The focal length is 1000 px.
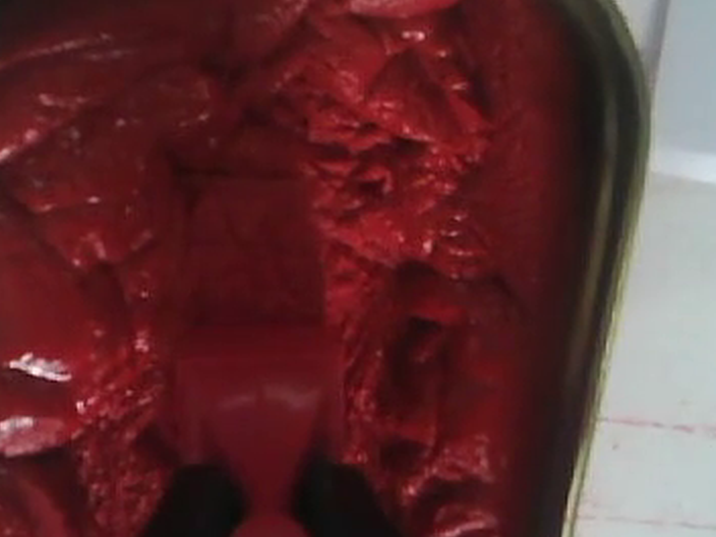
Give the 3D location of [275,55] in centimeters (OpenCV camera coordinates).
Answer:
(-1.0, -2.6, 12.4)

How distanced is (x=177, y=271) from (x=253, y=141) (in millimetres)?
19

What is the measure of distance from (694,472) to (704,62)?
0.060 meters

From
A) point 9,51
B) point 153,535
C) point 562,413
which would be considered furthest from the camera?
point 562,413

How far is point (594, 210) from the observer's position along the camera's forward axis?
0.140m

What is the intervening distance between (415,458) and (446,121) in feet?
0.146

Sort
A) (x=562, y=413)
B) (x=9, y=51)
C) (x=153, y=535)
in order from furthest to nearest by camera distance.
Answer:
(x=562, y=413) > (x=9, y=51) > (x=153, y=535)

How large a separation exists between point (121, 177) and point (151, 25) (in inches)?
0.75

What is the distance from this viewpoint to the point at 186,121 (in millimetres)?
123

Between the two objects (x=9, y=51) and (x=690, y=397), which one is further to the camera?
(x=690, y=397)

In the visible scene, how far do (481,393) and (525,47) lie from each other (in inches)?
1.78

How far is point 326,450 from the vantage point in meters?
0.108

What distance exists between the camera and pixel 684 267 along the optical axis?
15.0cm

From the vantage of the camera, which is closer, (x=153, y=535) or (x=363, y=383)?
(x=153, y=535)

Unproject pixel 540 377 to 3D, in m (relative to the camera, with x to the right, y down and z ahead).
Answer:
(0.024, 0.015, 0.139)

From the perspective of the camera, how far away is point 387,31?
0.127 m

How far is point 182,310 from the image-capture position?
0.403 feet

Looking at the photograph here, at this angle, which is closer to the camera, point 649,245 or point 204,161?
point 204,161

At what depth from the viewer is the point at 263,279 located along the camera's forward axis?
0.407ft

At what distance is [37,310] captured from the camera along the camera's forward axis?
4.75 inches

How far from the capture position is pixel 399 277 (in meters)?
0.132

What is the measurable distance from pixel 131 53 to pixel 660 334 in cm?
8.5

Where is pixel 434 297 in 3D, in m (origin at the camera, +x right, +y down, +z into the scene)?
(0.010, 0.004, 0.133)
